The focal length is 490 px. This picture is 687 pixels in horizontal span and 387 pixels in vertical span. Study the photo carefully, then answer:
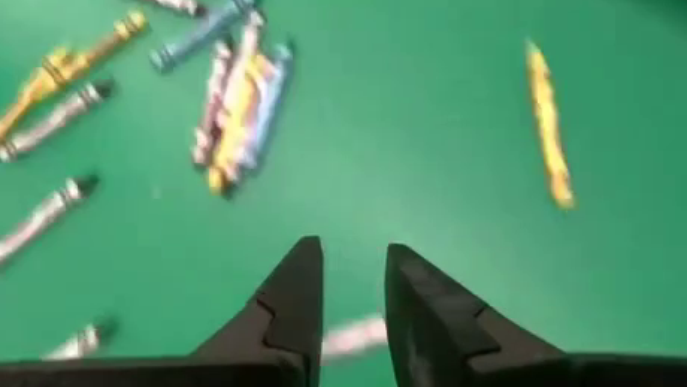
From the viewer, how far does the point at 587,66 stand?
0.821 feet

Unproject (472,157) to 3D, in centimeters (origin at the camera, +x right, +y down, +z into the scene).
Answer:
(6.5, -1.8, 25.2)

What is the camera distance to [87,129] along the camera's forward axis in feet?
1.035

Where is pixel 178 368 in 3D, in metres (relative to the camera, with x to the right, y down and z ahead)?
(-0.013, 0.013, 0.036)

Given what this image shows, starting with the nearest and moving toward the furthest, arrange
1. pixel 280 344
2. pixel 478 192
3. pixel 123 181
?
pixel 280 344 → pixel 478 192 → pixel 123 181

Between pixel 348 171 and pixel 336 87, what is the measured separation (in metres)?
0.054

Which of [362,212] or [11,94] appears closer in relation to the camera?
[362,212]

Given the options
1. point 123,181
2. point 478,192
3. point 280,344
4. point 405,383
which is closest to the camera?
point 280,344

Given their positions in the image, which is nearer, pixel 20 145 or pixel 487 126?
pixel 487 126

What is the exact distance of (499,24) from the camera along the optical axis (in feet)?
0.888

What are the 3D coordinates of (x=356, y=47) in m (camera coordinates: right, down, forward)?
(0.007, -0.088, 0.292)

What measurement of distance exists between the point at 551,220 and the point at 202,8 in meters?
0.254

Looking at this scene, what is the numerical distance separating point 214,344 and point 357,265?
0.189 meters

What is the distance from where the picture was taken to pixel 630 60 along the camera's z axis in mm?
246

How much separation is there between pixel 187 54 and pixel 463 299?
0.295m

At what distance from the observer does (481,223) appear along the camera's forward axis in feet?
0.790

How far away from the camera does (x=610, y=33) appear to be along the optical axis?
0.829 feet

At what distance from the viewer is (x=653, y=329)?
0.210 metres

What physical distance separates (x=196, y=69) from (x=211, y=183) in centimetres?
8.5

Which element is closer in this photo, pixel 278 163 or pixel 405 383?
pixel 405 383

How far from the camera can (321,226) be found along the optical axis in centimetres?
26.1

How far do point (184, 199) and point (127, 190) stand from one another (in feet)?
0.136

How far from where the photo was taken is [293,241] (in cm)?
26.2
